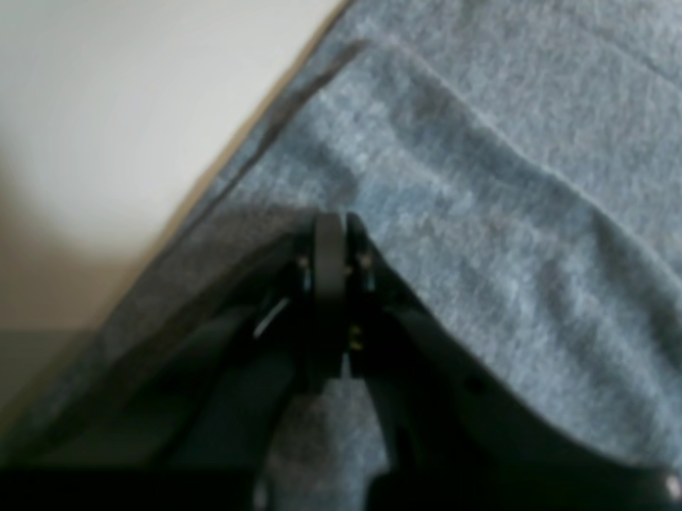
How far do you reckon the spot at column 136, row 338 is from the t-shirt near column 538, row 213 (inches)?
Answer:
5.1 in.
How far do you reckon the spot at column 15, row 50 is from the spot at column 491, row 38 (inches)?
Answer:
6.3 in.
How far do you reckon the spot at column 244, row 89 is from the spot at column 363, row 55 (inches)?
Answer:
1.7 in.
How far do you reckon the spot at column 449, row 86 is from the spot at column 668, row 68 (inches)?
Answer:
3.4 in.
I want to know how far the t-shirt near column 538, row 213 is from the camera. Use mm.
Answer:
128 mm.
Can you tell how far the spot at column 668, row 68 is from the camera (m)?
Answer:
0.147 m.
